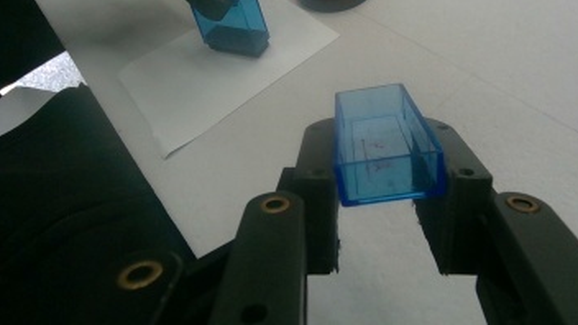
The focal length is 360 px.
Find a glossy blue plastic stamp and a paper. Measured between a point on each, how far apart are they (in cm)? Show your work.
Glossy blue plastic stamp: pixel (401, 164), depth ≈ 8.0 cm
Paper: pixel (189, 82), depth ≈ 27.2 cm
Difference across the image ≈ 13.8 cm
Depth difference = 27.2 - 8.0 = 19.2 cm
Total distance = √(difference across the image² + depth difference²) = √(13.8² + 19.2²) = 23.6 cm
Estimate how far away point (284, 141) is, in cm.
22.8
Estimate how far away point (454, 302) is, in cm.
16.2
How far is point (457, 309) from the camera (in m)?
0.161
